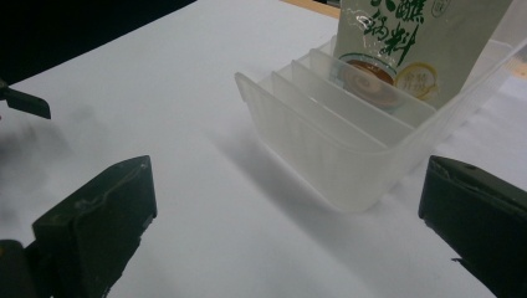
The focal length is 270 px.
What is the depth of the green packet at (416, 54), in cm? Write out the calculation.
Actual size ≈ 10.7 cm
Opposite edges: (333, 54), (479, 54)
Apparent size = 479 − 333 = 146 px
Distance = focal length × actual size ÷ apparent size = 270 × 10.7 ÷ 146 = 19.8 cm
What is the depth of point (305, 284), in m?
0.187
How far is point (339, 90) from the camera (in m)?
0.249
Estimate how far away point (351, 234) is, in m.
0.204
